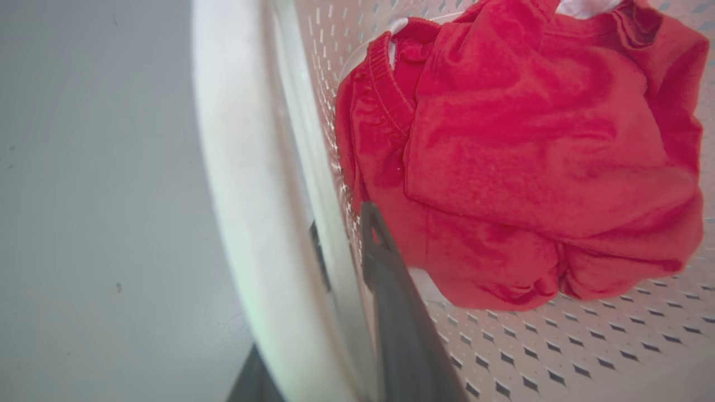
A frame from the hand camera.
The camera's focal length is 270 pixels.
please estimate depth for the surface at [453, 197]
Use cm. 17.5
camera to the surface at [610, 104] distance pls
Use cm. 16.5
Where along the depth axis is the surface at [618, 235], counting from the camera in cm? 15.7
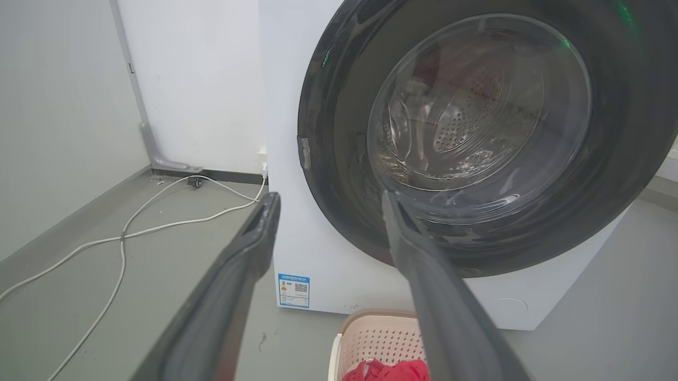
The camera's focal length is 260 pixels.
please estimate depth for the surface at [524, 97]
Use cm. 37.8
camera to the surface at [222, 180] distance pls
Use cm. 119.0
Where along the depth axis is the surface at [540, 41], counting from the camera in cm? 31.2
